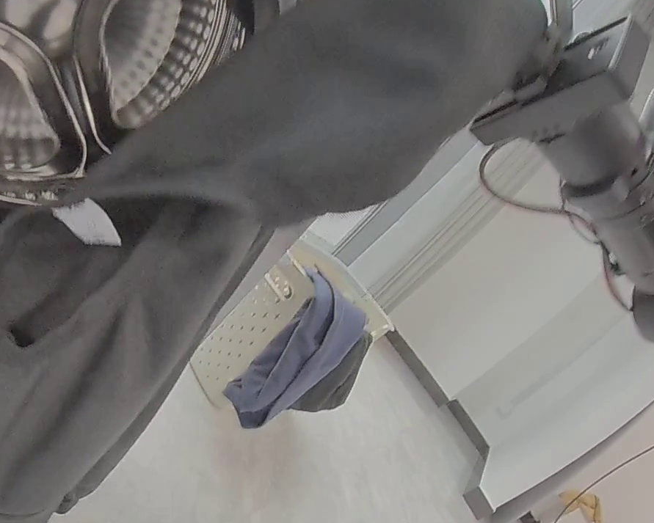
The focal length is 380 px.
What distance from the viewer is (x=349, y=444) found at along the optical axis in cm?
109.6

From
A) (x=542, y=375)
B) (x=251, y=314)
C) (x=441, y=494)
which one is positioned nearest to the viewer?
(x=251, y=314)

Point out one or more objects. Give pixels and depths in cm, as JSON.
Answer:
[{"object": "dark blue garment", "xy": [304, 356], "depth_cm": 62.9}]

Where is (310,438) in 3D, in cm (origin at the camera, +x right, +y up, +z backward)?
(-2.7, -46.4, -94.9)

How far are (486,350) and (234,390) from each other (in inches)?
80.02

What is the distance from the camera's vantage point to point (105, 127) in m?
0.496

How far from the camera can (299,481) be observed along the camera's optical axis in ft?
2.537

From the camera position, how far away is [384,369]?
2012mm

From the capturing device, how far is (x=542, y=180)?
226.4 centimetres

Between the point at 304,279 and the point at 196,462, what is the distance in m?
0.385

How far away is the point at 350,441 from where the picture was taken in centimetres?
111.2

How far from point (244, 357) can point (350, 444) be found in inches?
23.16

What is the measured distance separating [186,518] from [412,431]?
1354mm

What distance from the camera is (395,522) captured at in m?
0.959

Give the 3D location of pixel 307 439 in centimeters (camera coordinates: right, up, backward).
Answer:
(-3.4, -46.0, -93.1)

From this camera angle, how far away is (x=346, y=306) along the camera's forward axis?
0.667 m

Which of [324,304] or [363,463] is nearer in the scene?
[324,304]

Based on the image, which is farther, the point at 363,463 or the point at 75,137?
the point at 363,463
